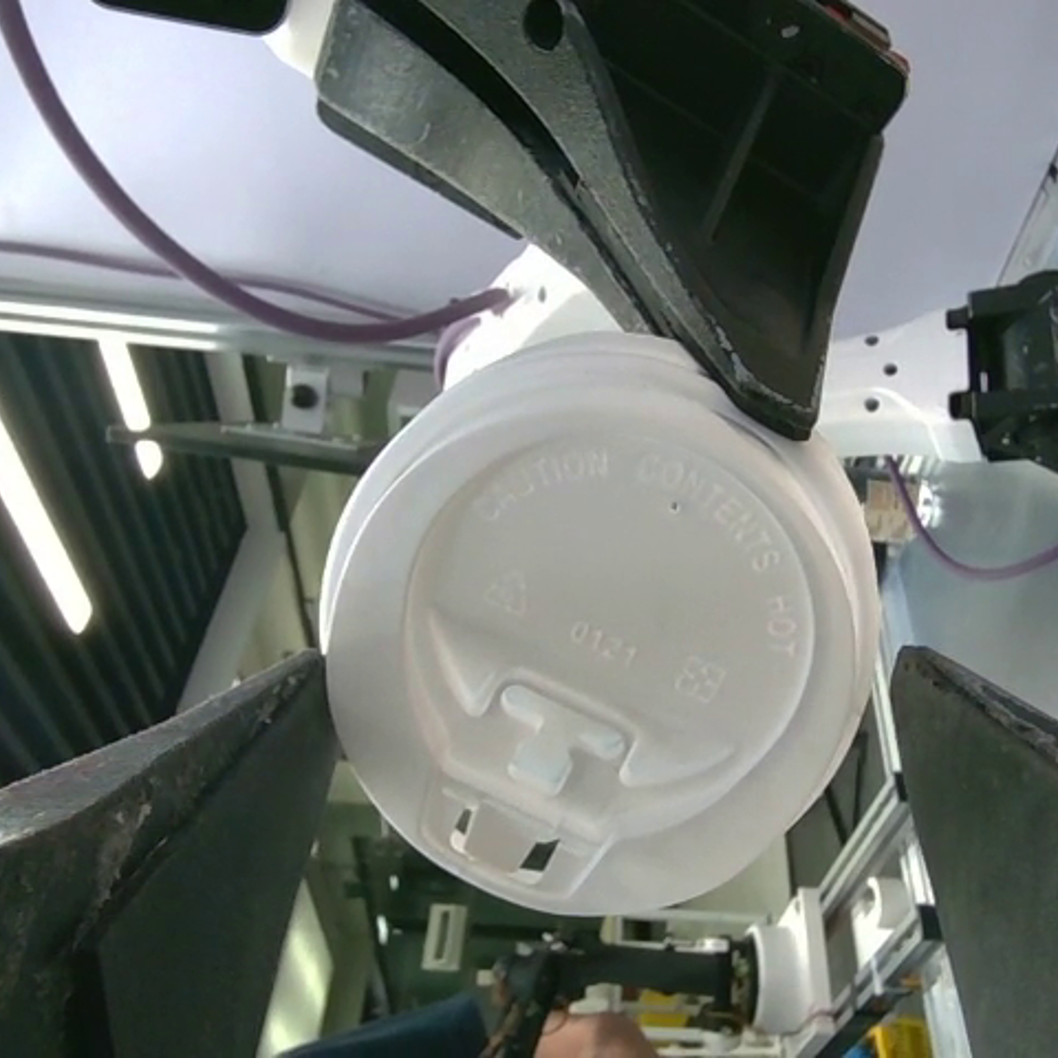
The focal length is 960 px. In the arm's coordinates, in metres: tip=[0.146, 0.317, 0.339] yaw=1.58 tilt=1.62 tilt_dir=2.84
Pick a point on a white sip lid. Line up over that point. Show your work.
White sip lid: pixel (605, 607)
Spot straight below the gripper: right of the image
Gap right in the image ≈ 0.017 m (measured in the arm's xy plane; from this camera angle, the point appears left of the landing spot)
Gap up in the image ≈ -0.008 m
Image right, in the arm's axes = (cos(yaw), sin(yaw)) = (cos(1.58), sin(1.58)) = (-0.009, 1.000)
Image up, in the arm's axes = (-sin(yaw), cos(yaw)) = (-1.000, -0.009)
Move = gap right * image right + gap up * image up = 0.017 * (-0.009, 1.000) + (-0.008) * (-1.000, -0.009) = (0.008, 0.017) m
Goal = tip + move = (0.146, 0.317) + (0.008, 0.017) = (0.154, 0.334) m
Length of the move = sqrt(0.008^2 + 0.017^2) = 0.019 m
Already lined up (within 0.02 m)? 0.019 < 0.02, so yes
